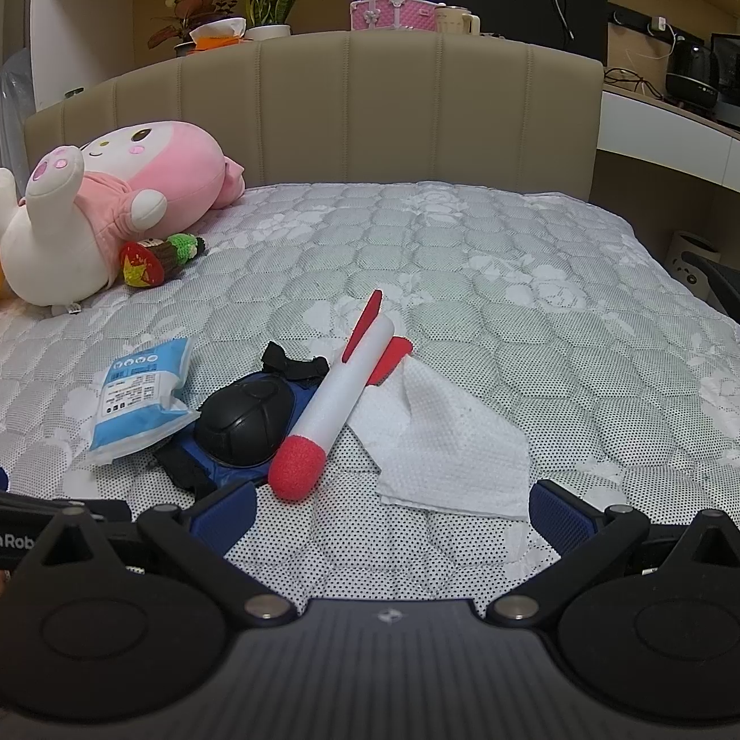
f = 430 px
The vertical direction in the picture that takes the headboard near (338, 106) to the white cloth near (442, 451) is down.
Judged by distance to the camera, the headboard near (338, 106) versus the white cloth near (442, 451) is farther.
